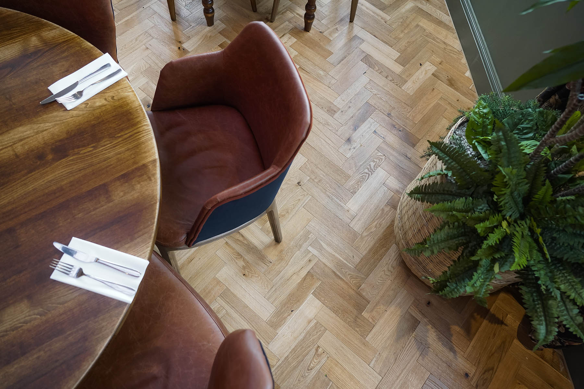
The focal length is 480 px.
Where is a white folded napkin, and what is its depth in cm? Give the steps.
Location: (102, 269)
Edges: (55, 256), (142, 277)
Span in the image = sqrt((142 - 55)**2 + (277 - 256)**2) = 89 px
Physical span ~ 19.0 cm
Distance = focal length * physical span / span in the image = 480 * 19.0 / 89 = 102.5 cm
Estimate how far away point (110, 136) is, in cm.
116.3
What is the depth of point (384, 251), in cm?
180.3
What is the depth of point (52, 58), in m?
1.247
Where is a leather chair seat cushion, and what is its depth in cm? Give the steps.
Location: (199, 162)
Edges: (162, 243), (226, 106)
Span in the image = sqrt((226 - 162)**2 + (243 - 106)**2) = 151 px
Physical span ~ 45.4 cm
Distance = focal length * physical span / span in the image = 480 * 45.4 / 151 = 144.3 cm
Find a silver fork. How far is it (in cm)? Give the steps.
Location: (80, 273)
Edges: (51, 262), (134, 293)
Span in the image = sqrt((134 - 51)**2 + (293 - 262)**2) = 89 px
Physical span ~ 18.8 cm
Distance = focal length * physical span / span in the image = 480 * 18.8 / 89 = 101.4 cm
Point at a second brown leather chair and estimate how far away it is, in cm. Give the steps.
Location: (226, 137)
Edges: (174, 265), (265, 25)
Span in the image = sqrt((265 - 174)**2 + (265 - 25)**2) = 257 px
Physical span ~ 74.0 cm
Distance = focal length * physical span / span in the image = 480 * 74.0 / 257 = 138.2 cm
